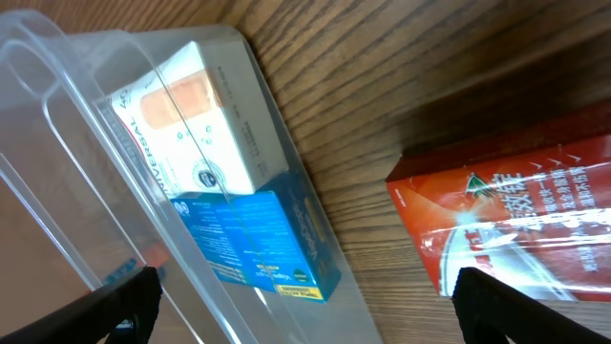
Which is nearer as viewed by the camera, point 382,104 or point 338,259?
point 382,104

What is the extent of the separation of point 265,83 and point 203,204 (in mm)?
89

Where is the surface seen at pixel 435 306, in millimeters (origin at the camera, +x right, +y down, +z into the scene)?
(86, 88, 200)

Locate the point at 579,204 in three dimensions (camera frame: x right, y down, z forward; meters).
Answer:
(0.095, 0.012, 0.106)

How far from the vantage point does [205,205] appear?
203 mm

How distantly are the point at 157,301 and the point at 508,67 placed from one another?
0.152 m

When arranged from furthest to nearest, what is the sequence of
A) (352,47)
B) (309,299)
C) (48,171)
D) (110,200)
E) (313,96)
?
(48,171)
(110,200)
(309,299)
(313,96)
(352,47)

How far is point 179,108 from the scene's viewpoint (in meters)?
0.154

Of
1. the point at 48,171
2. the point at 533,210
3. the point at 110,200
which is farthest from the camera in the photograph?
the point at 48,171

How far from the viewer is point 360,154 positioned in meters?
0.173

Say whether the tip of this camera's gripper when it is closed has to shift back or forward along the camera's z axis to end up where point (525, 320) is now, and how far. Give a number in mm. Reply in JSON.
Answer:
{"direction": "back", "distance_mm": 30}

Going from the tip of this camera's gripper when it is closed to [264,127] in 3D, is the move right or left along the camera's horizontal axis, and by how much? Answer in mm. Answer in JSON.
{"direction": "left", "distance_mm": 21}

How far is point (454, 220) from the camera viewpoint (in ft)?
0.430

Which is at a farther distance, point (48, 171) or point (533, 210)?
point (48, 171)

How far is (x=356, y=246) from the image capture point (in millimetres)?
207

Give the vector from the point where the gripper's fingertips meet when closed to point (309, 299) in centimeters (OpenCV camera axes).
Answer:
(0.5, 5.0, 10.8)

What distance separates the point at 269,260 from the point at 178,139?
3.59 inches

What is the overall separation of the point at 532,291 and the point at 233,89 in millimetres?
162

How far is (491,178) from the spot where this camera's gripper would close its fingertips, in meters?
0.079

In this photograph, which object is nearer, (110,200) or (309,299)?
(309,299)

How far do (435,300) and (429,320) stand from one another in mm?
22

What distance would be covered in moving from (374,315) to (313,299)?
64mm

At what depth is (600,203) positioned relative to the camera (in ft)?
0.335

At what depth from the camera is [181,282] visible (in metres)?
0.375

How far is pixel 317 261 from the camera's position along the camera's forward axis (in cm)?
18.9

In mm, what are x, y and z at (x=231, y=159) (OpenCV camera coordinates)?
(-36, -6, 157)

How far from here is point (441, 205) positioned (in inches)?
5.14
